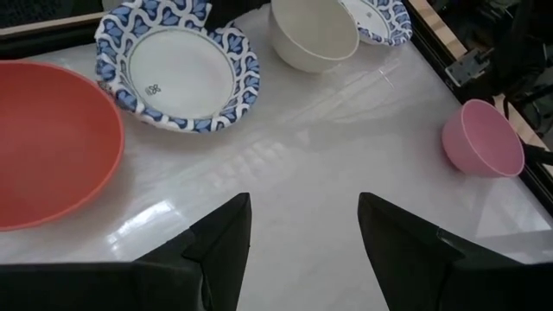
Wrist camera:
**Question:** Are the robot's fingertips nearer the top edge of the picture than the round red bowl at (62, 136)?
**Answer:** No.

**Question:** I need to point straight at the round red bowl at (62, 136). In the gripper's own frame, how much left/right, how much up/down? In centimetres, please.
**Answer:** Move the gripper 23.5 cm to the left and 2.1 cm down.

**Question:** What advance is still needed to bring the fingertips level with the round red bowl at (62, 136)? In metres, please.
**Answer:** Roughly 0.180 m ahead of the tips.

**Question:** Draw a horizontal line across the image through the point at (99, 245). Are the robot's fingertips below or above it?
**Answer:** In the image, the robot's fingertips are above the point at (99, 245).

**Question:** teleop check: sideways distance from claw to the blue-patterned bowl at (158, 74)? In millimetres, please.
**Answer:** Should be 162 mm to the left.

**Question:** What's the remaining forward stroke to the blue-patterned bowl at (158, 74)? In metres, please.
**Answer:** Around 0.266 m forward.

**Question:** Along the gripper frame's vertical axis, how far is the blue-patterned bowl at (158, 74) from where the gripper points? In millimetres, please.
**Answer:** You'd move 36 mm up.

